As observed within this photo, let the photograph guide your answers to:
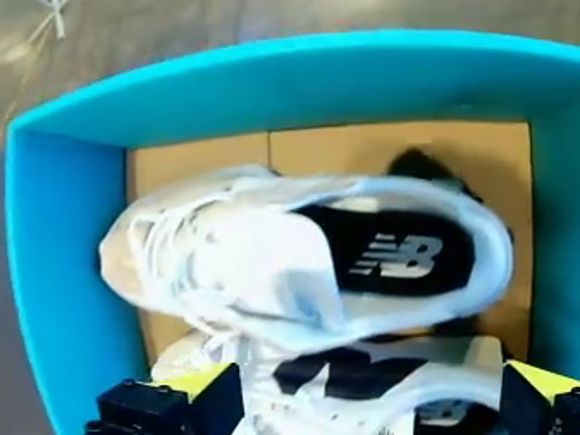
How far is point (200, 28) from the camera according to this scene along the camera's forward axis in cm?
114.1

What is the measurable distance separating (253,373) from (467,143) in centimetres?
23.0

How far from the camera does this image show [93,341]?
0.837 ft

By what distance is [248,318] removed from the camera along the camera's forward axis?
7.24 inches

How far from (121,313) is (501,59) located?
336 millimetres

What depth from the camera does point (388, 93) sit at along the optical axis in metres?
0.197

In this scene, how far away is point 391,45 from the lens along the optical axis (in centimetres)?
13.6

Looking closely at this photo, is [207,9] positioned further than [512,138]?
Yes

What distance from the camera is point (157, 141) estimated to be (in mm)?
293

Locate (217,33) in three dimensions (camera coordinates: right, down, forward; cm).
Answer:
(-27.8, -62.7, 112.7)

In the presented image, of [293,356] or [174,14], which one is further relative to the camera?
[174,14]

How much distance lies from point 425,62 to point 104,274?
0.260m

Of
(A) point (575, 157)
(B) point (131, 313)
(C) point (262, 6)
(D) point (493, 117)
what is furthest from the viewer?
(C) point (262, 6)

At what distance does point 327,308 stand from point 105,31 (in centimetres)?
157.9

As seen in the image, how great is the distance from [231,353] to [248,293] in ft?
0.217

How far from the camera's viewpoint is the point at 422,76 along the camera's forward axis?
0.167m

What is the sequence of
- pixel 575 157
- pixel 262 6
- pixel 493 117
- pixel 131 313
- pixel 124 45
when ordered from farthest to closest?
pixel 124 45, pixel 262 6, pixel 131 313, pixel 493 117, pixel 575 157

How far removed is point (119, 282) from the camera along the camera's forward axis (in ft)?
0.778

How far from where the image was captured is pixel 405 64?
15.3 centimetres

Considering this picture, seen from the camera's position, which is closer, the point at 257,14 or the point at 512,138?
the point at 512,138

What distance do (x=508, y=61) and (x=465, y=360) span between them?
190 mm

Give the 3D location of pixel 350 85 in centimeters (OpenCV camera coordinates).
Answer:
(3.0, -7.2, 18.6)

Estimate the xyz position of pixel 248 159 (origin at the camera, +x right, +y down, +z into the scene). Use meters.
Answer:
(-0.034, -0.047, 0.290)
